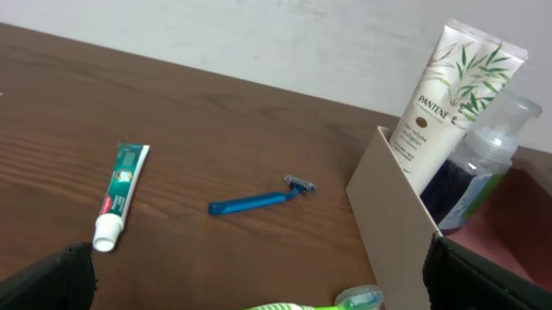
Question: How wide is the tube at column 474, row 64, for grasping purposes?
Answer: About 5.6 centimetres.

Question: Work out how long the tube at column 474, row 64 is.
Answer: About 12.7 centimetres.

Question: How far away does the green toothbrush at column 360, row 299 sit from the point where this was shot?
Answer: About 26.8 centimetres.

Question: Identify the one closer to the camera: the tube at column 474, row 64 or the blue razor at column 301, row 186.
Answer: The tube.

